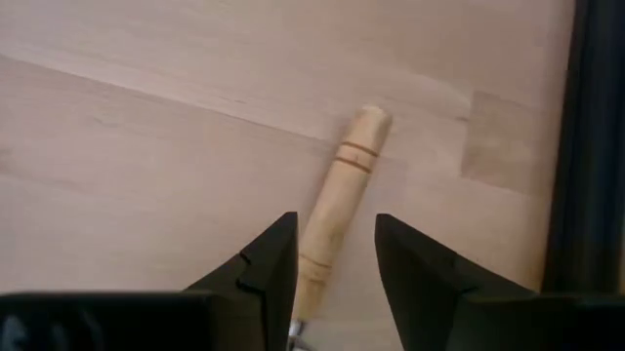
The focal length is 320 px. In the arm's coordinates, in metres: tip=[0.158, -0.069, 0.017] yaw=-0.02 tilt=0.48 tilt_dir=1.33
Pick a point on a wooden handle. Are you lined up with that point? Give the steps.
Wooden handle: at (339, 198)
Spot straight below the gripper: (330, 225)
Offset right in the image: about 0.004 m
Offset up in the image: about 0.011 m
Image right, in the arm's axes = (cos(yaw), sin(yaw)) = (cos(-0.02), sin(-0.02)) = (1.000, -0.020)
Image up, in the arm's axes = (-sin(yaw), cos(yaw)) = (0.020, 1.000)
Move = offset right * image right + offset up * image up = 0.004 * (1.000, -0.020) + 0.011 * (0.020, 1.000) = (0.004, 0.011) m
Goal = tip + move = (0.158, -0.069) + (0.004, 0.011) = (0.162, -0.058) m
Length of the move = sqrt(0.004^2 + 0.011^2) = 0.012 m
Lined up (within 0.02 m)? 0.012 < 0.02, so yes
